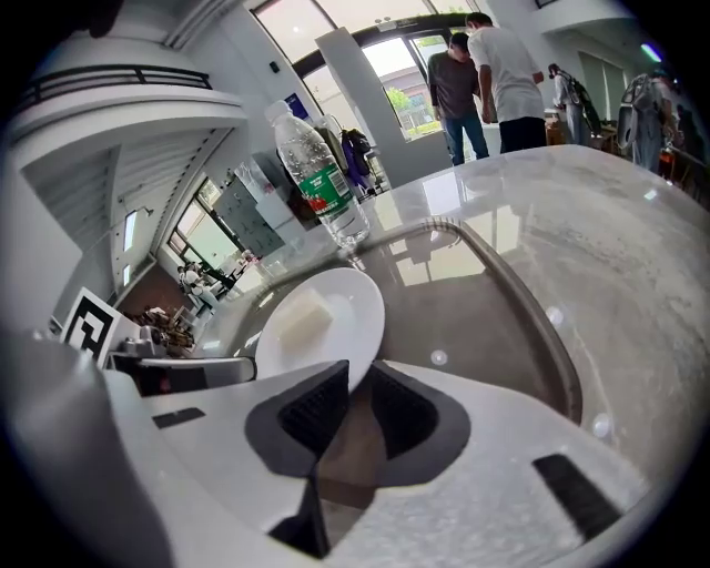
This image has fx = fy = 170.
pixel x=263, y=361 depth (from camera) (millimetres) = 145
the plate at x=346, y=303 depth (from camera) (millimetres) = 148
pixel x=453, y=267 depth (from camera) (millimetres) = 144
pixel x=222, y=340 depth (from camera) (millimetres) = 265
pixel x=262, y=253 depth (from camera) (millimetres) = 3072
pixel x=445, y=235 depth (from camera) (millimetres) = 178
